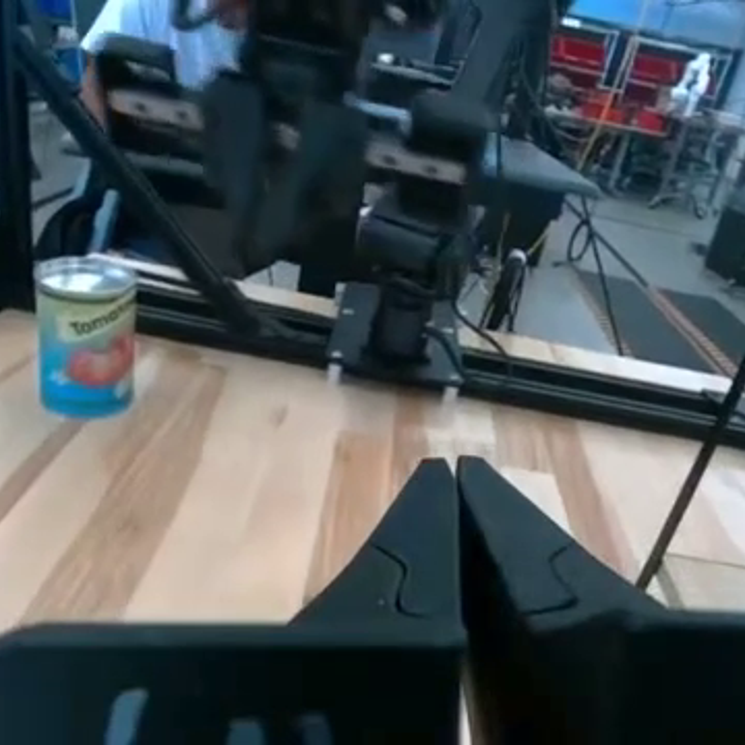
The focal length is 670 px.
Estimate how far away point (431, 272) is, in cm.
58.3
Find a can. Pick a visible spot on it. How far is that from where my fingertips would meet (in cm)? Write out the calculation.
Where the fingertips would meet: at (441, 491), depth ~ 10.9 cm
Can: at (85, 286), depth ~ 45.7 cm
Ahead = object depth - fingertip depth = 45.7 - 10.9 = 34.8 cm
Right of the fingertips ~ -20.9 cm
Down from the fingertips ~ -8.0 cm
Distance = sqrt(ahead**2 + right**2 + down**2) = sqrt(34.8**2 + (-20.9)**2 + (-8.0)**2) = 41.4 cm
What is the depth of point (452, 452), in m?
0.539
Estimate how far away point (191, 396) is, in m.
0.542
